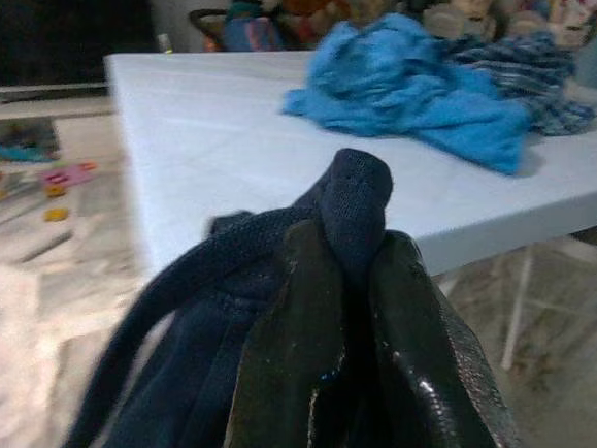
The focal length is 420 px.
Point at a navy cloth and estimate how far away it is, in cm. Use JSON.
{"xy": [529, 70], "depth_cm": 53.8}
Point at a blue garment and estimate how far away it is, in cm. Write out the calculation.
Pixel: (380, 80)
Edge pixels: (312, 58), (527, 112)
Size in pixels = √((527 − 312)² + (112 − 58)²) = 222 px
Real size ≈ 24.7 cm
Distance = focal length × real size / size in pixels = 420 × 24.7 / 222 = 46.7 cm
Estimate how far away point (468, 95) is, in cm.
43.8
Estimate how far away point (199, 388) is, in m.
0.103
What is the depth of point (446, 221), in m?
0.322
